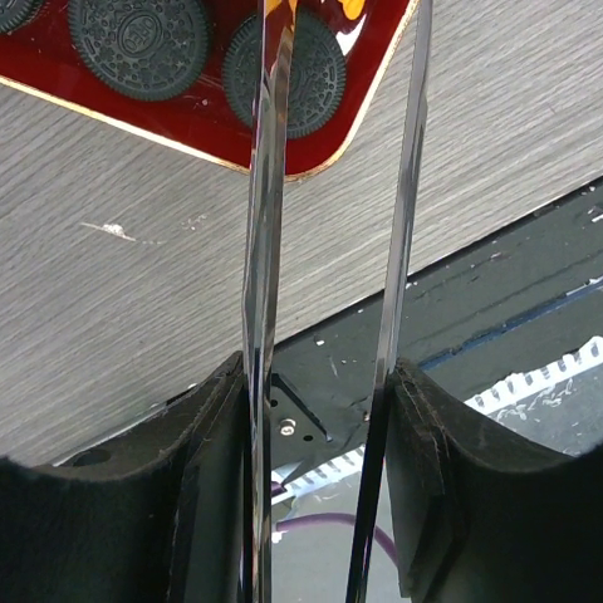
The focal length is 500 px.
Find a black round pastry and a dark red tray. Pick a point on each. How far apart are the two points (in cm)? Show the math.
Black round pastry: at (146, 47), depth: about 16.7 cm
Dark red tray: at (34, 59), depth: about 17.2 cm
Offset across the image: about 4.2 cm
Depth offset = 17.2 - 16.7 = 0.5 cm
Distance = sqrt(offset across the image^2 + depth offset^2) = sqrt(4.2^2 + 0.5^2) = 4.2 cm
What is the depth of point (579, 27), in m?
0.195
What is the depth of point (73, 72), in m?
0.177
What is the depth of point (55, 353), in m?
0.261
